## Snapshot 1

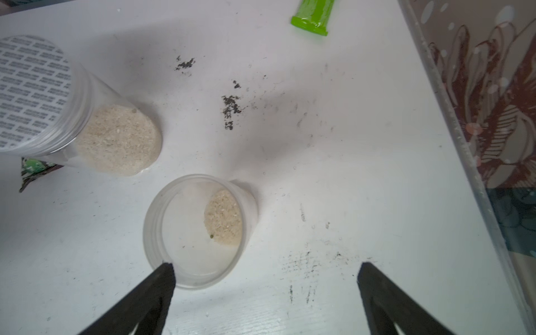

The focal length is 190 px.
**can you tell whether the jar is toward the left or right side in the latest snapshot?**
left

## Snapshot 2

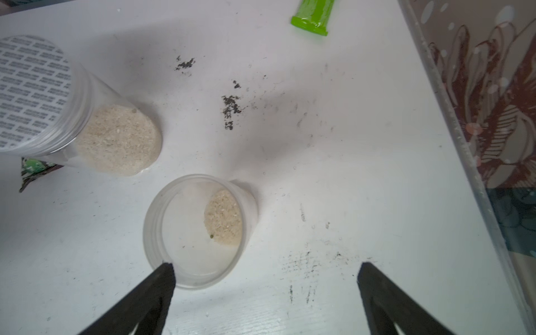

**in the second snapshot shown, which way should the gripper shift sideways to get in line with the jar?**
left

